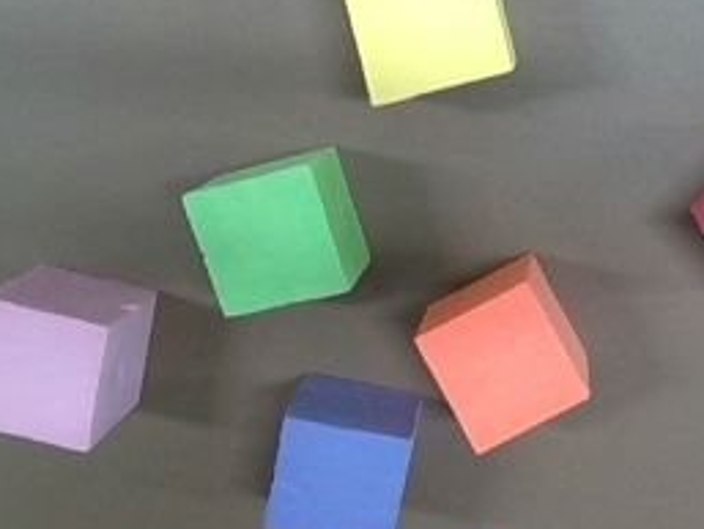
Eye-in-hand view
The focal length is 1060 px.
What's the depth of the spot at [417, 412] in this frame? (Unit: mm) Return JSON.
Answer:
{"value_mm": 532}
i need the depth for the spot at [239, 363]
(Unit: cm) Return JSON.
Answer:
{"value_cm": 56.9}
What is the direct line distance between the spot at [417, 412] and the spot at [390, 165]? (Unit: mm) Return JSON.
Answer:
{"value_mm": 122}
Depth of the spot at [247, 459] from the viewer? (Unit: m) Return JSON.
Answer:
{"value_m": 0.580}
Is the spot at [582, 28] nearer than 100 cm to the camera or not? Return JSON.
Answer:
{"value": true}
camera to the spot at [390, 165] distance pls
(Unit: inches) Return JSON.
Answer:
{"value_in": 20.8}
